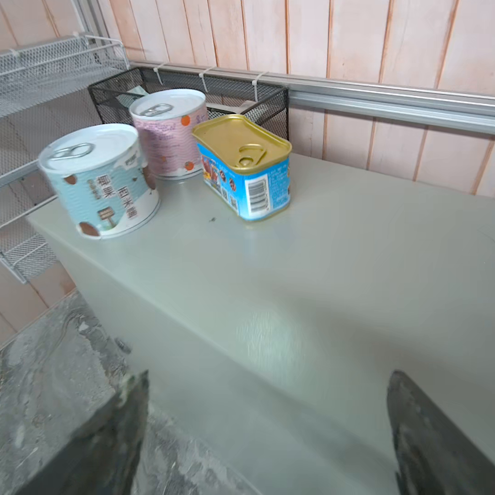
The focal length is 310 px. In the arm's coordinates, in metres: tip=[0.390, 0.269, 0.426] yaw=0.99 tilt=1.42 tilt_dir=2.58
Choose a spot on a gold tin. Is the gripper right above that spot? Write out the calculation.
Gold tin: at (245, 156)
Where the gripper would land: (276, 464)
Error right in the image ≈ -0.013 m
Error up in the image ≈ 0.167 m
Image right, in the arm's axes = (cos(yaw), sin(yaw)) = (cos(0.99), sin(0.99)) = (0.549, 0.836)
Image up, in the arm's axes = (-sin(yaw), cos(yaw)) = (-0.836, 0.549)
Move = error right · image right + error up · image up = -0.013 · (0.549, 0.836) + 0.167 · (-0.836, 0.549) = (-0.147, 0.081) m
New position = tip + move = (0.390, 0.269) + (-0.147, 0.081) = (0.243, 0.350) m
Length of the move = √((-0.147)² + 0.081²) = 0.168 m
Lined up (within 0.02 m)? 0.168 ≥ 0.02, so no
